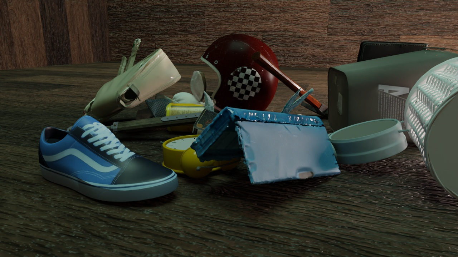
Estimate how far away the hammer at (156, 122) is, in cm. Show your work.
Opposite edges: (110, 130), (211, 99)
Physical size across the view ≈ 22.4 cm
Apparent size = sqrt((211 - 110)^2 + (130 - 99)^2) = 106 px
Focal length ≈ 330 px
Depth = focal length * physical size / apparent size = 330 * 22.4 / 106 = 69.7 cm
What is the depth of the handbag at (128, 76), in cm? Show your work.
Opposite edges: (159, 48), (106, 120)
Physical size across the view ≈ 21.3 cm
Apparent size = sqrt((159 - 106)^2 + (120 - 48)^2) = 89 px
Depth = focal length * physical size / apparent size = 330 * 21.3 / 89 = 79.0 cm
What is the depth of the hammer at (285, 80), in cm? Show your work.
Opposite edges: (252, 55), (327, 116)
Physical size across the view ≈ 24.7 cm
Apparent size = sqrt((327 - 252)^2 + (116 - 55)^2) = 97 px
Depth = focal length * physical size / apparent size = 330 * 24.7 / 97 = 84.0 cm
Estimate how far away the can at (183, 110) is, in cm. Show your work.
Opposite edges: (165, 108), (204, 108)
Physical size across the view ≈ 8.9 cm
Apparent size = 204 - 165 = 39 px
Depth = focal length * physical size / apparent size = 330 * 8.9 / 39 = 75.3 cm
